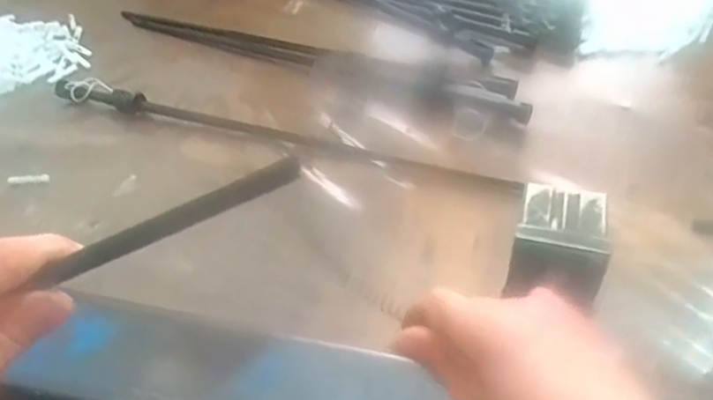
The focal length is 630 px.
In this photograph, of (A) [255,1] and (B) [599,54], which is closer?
(B) [599,54]

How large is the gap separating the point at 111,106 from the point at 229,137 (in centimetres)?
18.0

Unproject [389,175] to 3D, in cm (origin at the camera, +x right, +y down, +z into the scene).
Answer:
(3.4, -2.5, 65.6)

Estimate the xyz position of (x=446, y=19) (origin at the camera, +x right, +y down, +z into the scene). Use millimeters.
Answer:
(116, -233, 819)

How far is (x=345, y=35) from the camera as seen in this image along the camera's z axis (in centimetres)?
113.6

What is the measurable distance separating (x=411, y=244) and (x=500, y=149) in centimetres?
17.0

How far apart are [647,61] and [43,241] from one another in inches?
29.51

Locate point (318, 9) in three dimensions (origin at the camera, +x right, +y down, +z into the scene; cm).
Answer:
(-6.6, -33.6, 111.5)

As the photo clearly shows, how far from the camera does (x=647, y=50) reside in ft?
2.610

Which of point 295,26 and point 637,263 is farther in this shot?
point 295,26

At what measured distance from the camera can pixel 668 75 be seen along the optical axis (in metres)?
0.765

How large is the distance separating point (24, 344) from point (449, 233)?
423mm

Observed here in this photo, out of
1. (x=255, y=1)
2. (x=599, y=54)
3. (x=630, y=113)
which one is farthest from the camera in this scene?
(x=255, y=1)

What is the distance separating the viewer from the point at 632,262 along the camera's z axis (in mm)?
549

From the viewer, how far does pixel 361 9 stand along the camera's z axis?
1.132 metres

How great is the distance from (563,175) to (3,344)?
21.90 inches

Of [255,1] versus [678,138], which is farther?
[255,1]

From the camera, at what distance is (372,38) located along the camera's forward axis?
44.69 inches

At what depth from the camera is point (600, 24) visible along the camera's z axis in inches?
32.20

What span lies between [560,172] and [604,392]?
425 millimetres

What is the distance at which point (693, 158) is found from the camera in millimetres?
658

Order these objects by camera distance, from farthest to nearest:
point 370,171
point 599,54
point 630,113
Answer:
point 599,54 → point 630,113 → point 370,171

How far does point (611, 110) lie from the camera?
0.728 metres
